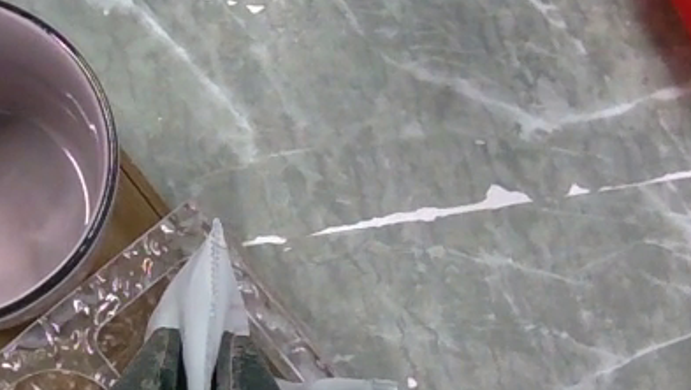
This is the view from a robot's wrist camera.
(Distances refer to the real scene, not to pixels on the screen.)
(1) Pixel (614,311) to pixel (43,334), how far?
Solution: In the real scene, pixel (614,311) and pixel (43,334) are separated by 26.0 cm, point to point.
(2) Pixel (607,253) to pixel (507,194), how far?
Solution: In the real scene, pixel (607,253) and pixel (507,194) are separated by 5.4 cm, point to point.
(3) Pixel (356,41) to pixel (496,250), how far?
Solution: In the real scene, pixel (356,41) and pixel (496,250) are separated by 11.0 cm, point to point.
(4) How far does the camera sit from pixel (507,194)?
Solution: From the lens, pixel (507,194) is about 35.1 cm away.
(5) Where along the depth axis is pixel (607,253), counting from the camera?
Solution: Pixel (607,253) is at a depth of 36.0 cm.
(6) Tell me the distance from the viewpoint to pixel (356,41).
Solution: In camera coordinates, pixel (356,41) has a depth of 34.4 cm.
